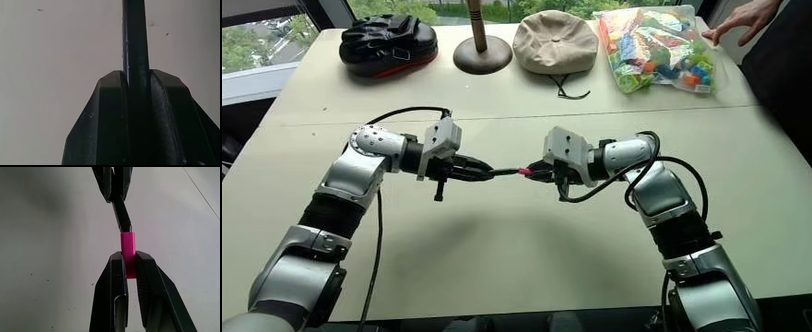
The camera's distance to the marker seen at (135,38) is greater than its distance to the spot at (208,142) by 3.2 cm.
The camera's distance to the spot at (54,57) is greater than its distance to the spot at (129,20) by 7.3 cm.
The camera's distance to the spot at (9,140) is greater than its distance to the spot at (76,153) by 8.4 cm.
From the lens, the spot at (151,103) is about 8.4 cm away.
